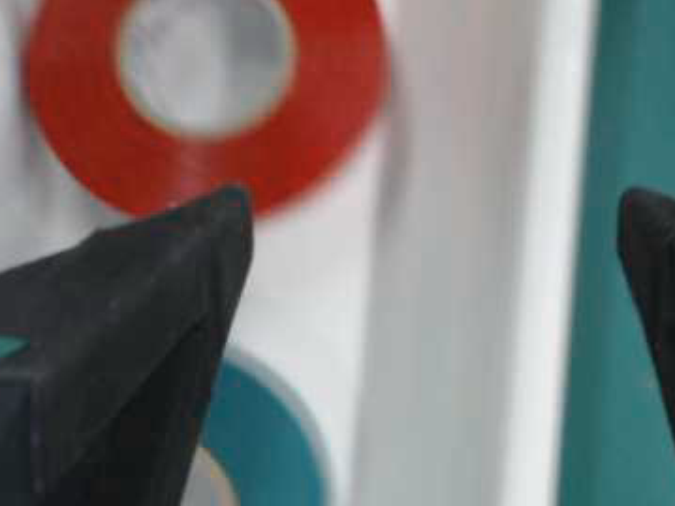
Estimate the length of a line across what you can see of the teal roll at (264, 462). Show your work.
True span ~ 1.9 cm
Edge pixels: (225, 471), (316, 451)
Apparent span = sqrt((316 - 225)**2 + (471 - 451)**2) = 93 px
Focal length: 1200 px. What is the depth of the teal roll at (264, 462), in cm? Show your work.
Distance = focal length * true span / apparent span = 1200 * 1.9 / 93 = 24.5 cm
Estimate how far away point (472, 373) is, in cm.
22.8
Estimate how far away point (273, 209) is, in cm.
24.1
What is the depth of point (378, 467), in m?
0.253
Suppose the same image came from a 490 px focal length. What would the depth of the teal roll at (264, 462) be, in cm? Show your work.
Distance = focal length * true span / apparent span = 490 * 1.9 / 93 = 10.0 cm
